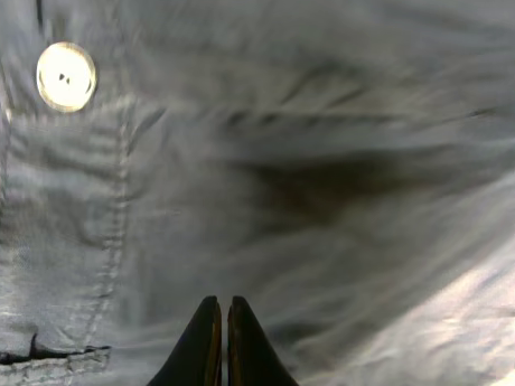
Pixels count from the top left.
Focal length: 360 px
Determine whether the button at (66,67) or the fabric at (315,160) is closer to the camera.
The button.

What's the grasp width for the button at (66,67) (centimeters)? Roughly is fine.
2 cm.

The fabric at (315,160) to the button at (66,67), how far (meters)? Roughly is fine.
0.12 m.

